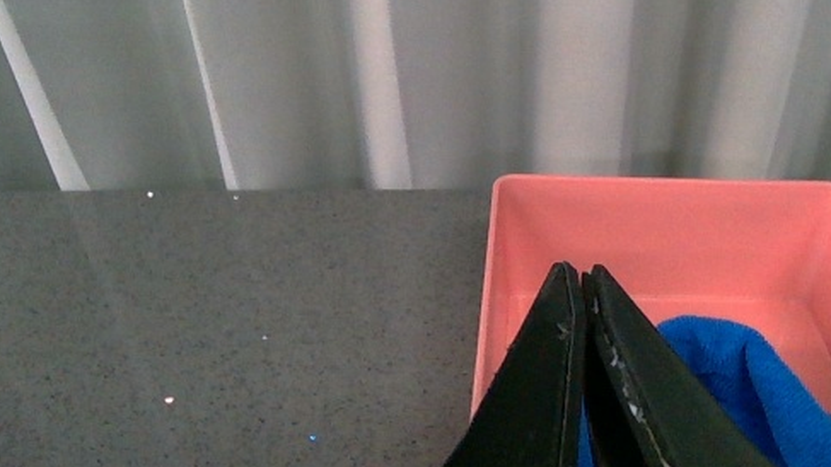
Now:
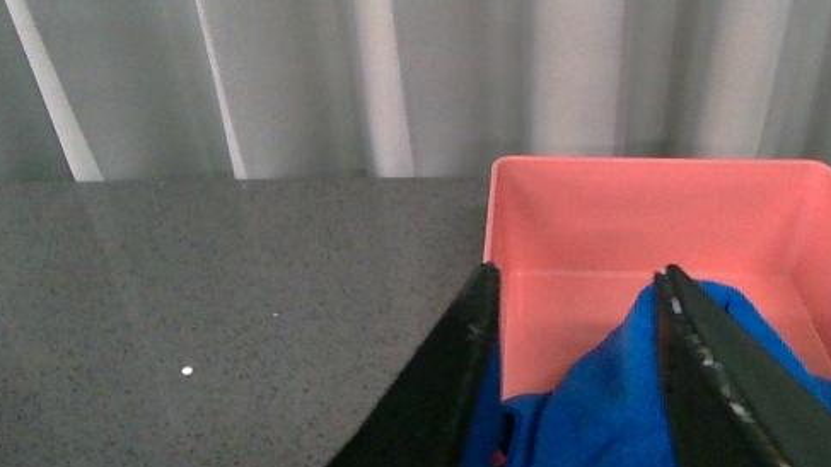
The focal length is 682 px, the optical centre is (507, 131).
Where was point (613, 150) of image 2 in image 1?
[619, 165]
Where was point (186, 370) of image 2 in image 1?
[169, 399]
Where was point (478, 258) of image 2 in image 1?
[478, 278]
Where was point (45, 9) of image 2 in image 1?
[26, 13]
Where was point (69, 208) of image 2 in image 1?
[52, 220]
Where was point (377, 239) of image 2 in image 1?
[373, 256]
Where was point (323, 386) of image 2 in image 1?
[313, 417]
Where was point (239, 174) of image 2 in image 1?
[231, 185]
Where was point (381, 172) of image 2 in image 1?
[378, 184]
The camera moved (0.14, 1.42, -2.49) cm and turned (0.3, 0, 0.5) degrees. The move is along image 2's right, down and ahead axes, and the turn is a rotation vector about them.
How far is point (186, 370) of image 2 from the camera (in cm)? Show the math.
In image 1: (169, 399)
Lens distortion: small
With the camera's turn undone = (169, 399) rotated by (-0.3, 0, -0.5) degrees = (171, 406)
Parallax in y = 406 - 370 = 36 px
Pixels from centre = 406 - 131 = 275 px
Depth = (focal length * move down - pixels from centre * move ahead) / parallax = (682 * 1.42 - 275 * (-2.49)) / 36 = (968.44 - (-684.75)) / 36 = 1653.19 / 36 = 45.9 cm
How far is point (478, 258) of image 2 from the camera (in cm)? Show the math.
In image 1: (478, 278)
Lens distortion: small
With the camera's turn undone = (478, 278) rotated by (-0.3, 0, -0.5) degrees = (479, 282)
Parallax in y = 282 - 258 = 24 px
Pixels from centre = 282 - 131 = 151 px
Depth = (focal length * move down - pixels from centre * move ahead) / parallax = (682 * 1.42 - 151 * (-2.49)) / 24 = (968.44 - (-375.99)) / 24 = 1344.43 / 24 = 56.0 cm
